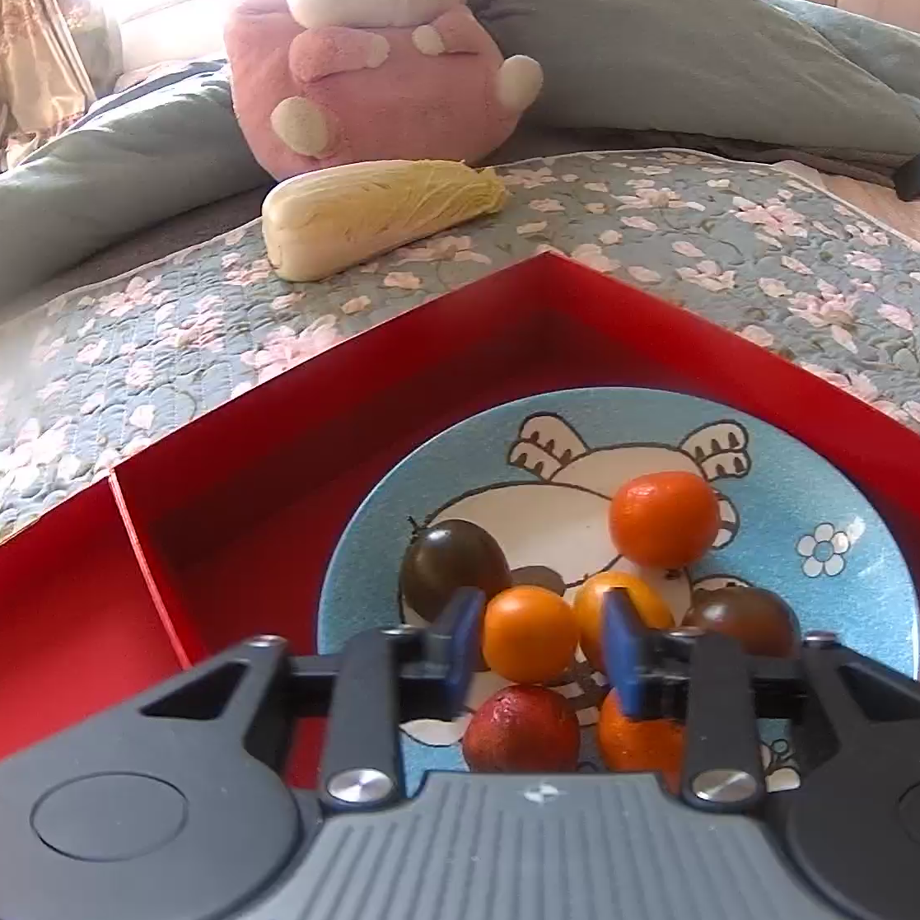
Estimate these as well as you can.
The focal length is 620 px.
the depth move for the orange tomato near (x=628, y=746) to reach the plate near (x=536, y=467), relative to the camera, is farther
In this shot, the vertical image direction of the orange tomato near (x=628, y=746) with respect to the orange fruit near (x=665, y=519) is down.
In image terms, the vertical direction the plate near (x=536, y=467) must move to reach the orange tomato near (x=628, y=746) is down.
